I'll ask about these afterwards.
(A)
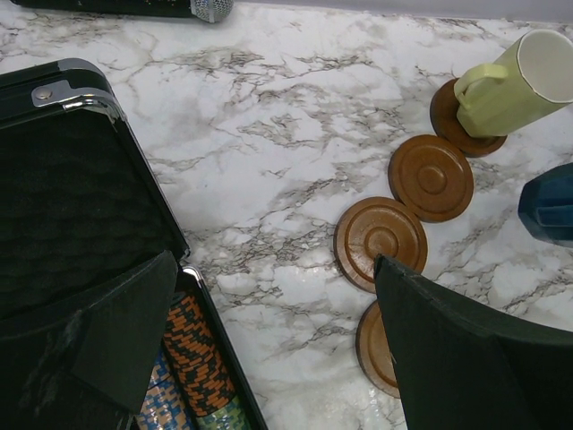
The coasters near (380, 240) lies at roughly 0.396 meters from the camera.
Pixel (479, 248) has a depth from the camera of 0.426 meters.
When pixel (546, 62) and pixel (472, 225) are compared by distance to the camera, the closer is pixel (546, 62).
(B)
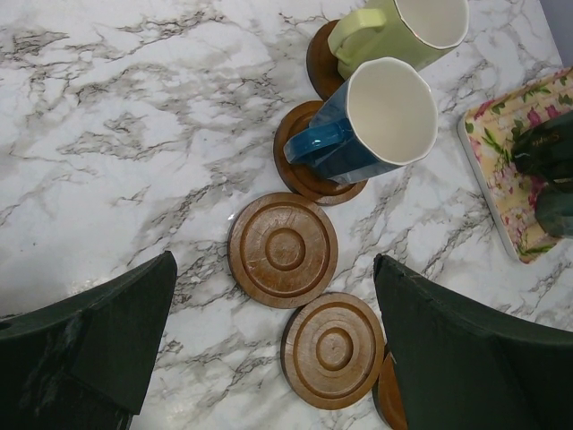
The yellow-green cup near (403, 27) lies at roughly 0.276 meters from the camera.
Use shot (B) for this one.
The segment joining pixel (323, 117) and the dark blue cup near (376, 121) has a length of 0.042 meters.
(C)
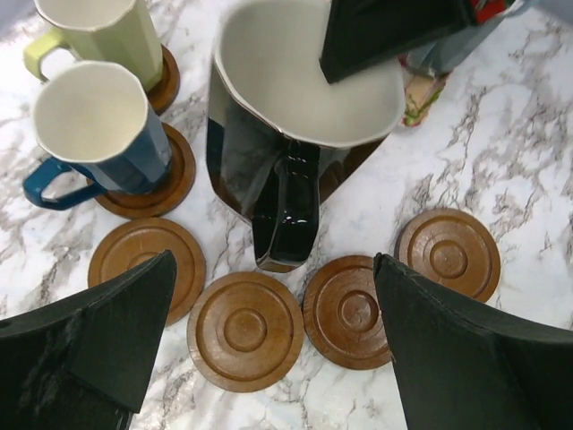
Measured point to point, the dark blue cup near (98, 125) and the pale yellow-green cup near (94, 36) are 0.079 meters apart.
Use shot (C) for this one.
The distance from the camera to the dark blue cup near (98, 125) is 0.260 meters.
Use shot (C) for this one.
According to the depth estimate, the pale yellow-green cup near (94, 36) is 0.277 meters from the camera.
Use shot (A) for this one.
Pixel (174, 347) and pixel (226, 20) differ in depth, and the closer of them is pixel (174, 347).
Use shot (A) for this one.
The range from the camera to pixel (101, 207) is 0.223 meters.
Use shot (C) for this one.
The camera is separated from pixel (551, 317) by 0.364 meters.
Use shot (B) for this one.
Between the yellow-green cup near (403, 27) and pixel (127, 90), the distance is 0.238 meters.
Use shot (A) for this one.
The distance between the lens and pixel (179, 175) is 0.376 meters.
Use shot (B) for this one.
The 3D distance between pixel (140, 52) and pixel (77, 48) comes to 0.050 meters.
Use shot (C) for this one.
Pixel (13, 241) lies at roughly 0.344 meters from the camera.
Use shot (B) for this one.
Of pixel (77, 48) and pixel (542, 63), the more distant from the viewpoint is pixel (542, 63).
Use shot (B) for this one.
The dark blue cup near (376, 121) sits 0.263 meters from the camera.
